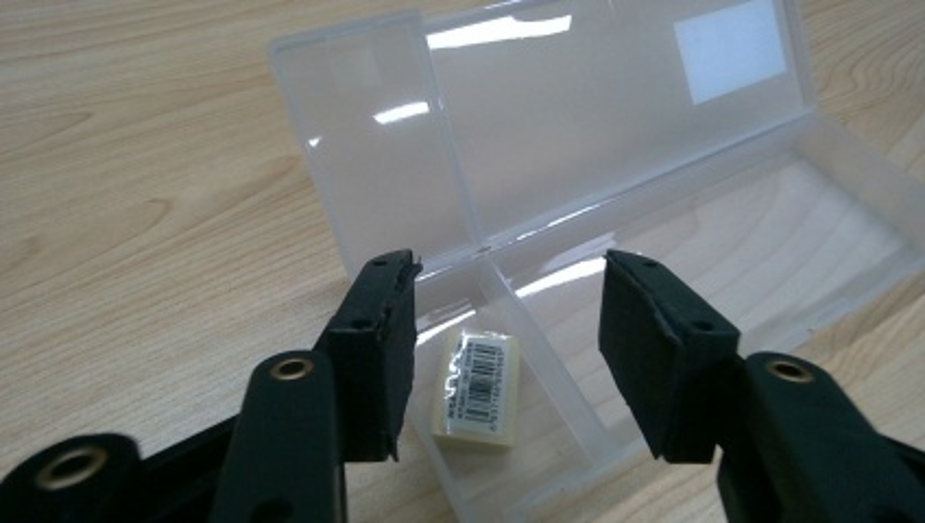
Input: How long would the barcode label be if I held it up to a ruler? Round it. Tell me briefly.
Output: I'd say 3 centimetres.
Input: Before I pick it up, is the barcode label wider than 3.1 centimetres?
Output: No
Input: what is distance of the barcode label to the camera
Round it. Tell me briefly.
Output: About 14 centimetres from the camera.
